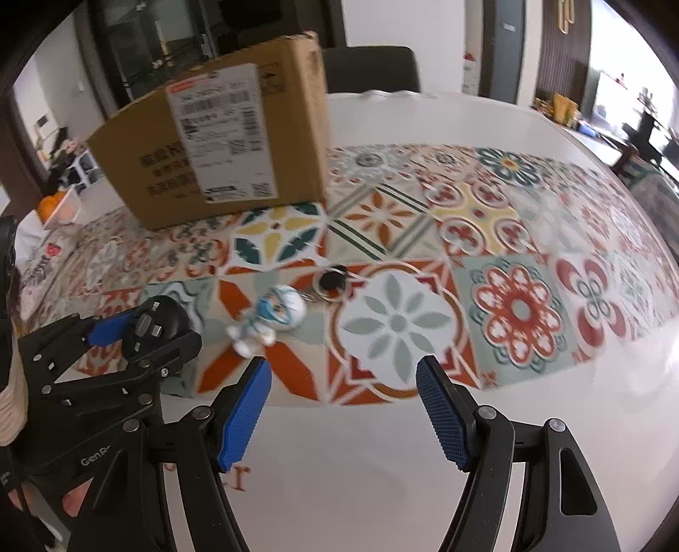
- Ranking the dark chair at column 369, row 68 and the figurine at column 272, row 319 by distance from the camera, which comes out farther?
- the dark chair
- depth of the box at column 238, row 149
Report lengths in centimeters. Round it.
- 18 centimeters
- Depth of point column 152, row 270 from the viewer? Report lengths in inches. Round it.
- 9 inches
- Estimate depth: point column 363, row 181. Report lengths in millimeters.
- 248 millimeters
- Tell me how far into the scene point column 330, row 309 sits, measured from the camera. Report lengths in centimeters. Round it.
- 17 centimeters
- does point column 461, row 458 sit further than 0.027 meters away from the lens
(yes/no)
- yes
